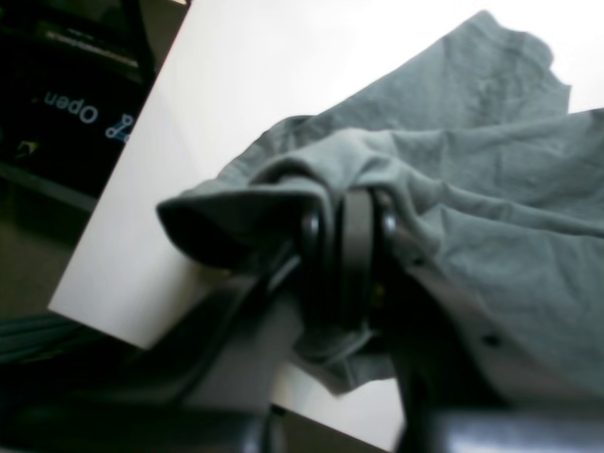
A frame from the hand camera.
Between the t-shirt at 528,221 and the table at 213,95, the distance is two hundred sixty-two millimetres.
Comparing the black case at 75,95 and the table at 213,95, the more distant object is the black case.
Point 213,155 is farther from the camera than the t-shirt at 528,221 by seventy-five millimetres.
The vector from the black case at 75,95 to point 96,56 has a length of ninety-eight millimetres.
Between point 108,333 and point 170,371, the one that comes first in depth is point 170,371.
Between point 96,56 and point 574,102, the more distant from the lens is point 96,56.
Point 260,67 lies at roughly two hundred ninety-five millimetres from the camera.
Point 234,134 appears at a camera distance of two hundred eighty-eight millimetres.
